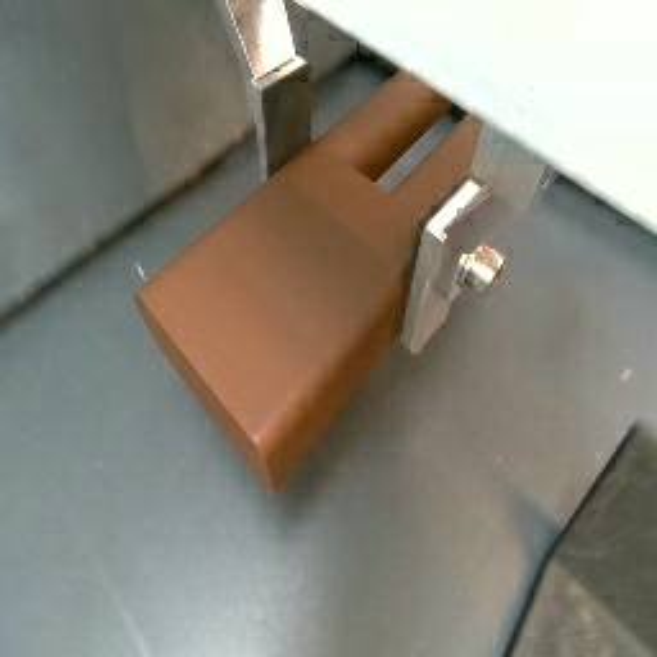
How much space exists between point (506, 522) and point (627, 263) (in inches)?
4.93

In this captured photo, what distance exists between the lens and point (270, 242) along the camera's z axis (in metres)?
0.13

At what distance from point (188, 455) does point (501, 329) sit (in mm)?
137

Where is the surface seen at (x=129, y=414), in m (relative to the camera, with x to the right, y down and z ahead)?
(-0.076, 0.025, 0.159)

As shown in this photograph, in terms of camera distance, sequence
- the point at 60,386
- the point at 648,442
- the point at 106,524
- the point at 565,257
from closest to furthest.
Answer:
the point at 648,442, the point at 106,524, the point at 60,386, the point at 565,257

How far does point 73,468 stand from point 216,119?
149mm

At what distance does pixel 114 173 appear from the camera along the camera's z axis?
0.635 ft

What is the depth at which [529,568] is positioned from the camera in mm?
133

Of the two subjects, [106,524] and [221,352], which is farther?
[106,524]

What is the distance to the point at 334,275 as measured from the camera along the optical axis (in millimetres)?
127

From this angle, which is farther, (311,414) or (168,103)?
(168,103)

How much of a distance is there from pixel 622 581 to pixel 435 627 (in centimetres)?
5.6

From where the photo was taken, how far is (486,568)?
5.22 inches

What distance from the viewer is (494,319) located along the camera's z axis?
179 millimetres

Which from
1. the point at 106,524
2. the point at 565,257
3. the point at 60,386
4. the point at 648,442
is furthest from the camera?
the point at 565,257

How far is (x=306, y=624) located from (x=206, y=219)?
5.89 inches

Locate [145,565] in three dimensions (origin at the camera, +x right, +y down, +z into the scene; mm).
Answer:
(-59, 59, 134)

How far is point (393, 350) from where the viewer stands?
0.17 metres

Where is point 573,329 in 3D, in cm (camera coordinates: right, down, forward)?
(11.2, 0.0, 17.6)

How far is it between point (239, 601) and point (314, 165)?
117mm

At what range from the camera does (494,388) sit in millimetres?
163

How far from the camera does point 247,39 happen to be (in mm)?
138

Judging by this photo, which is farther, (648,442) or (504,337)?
(504,337)
